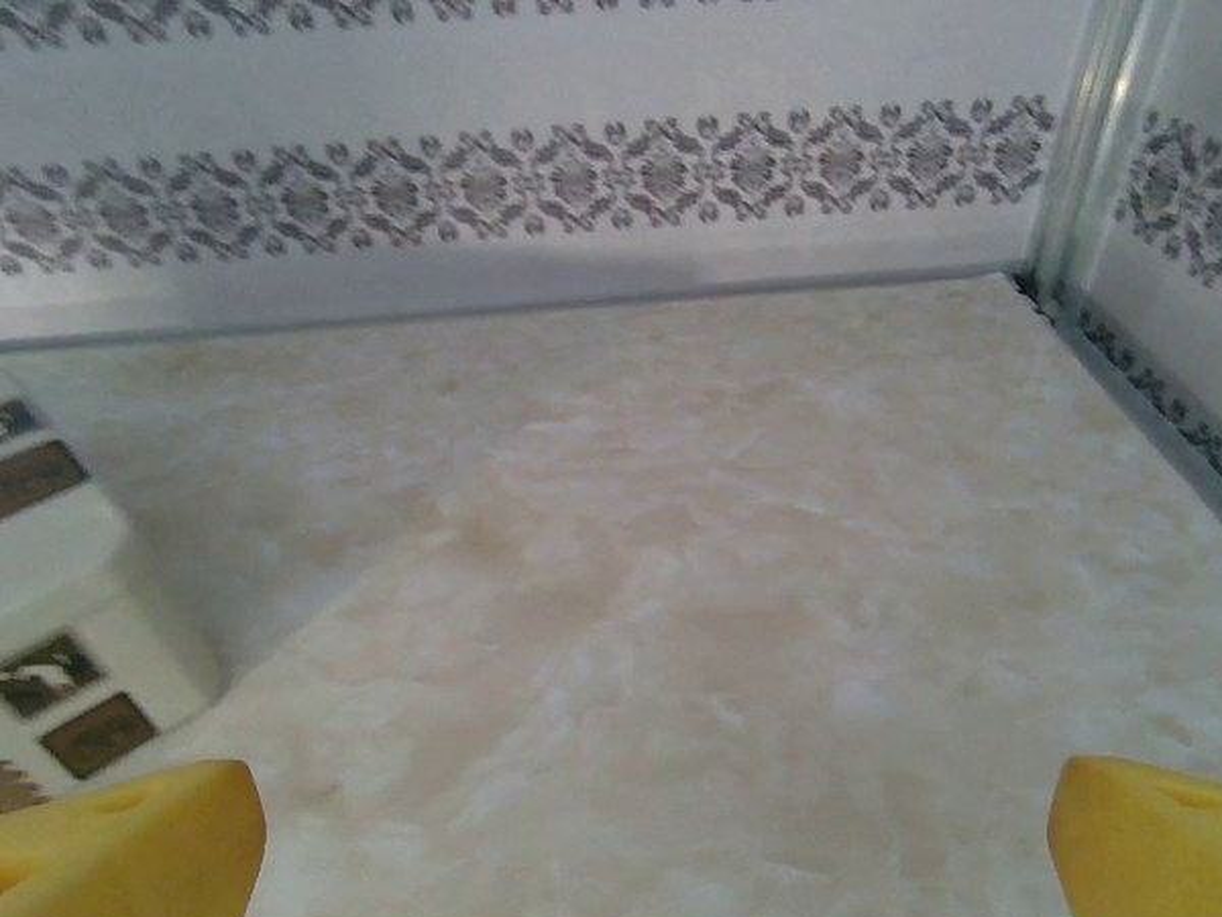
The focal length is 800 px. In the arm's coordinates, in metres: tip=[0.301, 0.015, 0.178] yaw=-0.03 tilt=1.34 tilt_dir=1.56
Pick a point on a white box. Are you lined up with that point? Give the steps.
White box: at (82, 612)
Spot straight below the gripper: below the picture
Gap right in the picture ≈ -0.190 m
Gap up in the picture ≈ 0.125 m
Picture right, in the arm's axes = (cos(yaw), sin(yaw)) = (cos(-0.03), sin(-0.03)) = (1.000, -0.030)
Picture up, in the arm's axes = (-sin(yaw), cos(yaw)) = (0.030, 1.000)
Move = gap right × picture right + gap up × picture up = -0.190 × (1.000, -0.030) + 0.125 × (0.030, 1.000) = (-0.186, 0.131) m
Goal = tip + move = (0.301, 0.015) + (-0.186, 0.131) = (0.115, 0.146) m
Distance to move = √((-0.186)² + 0.131²) = 0.228 m
Lined up (within 0.02 m)? 0.228 ≥ 0.02, so no
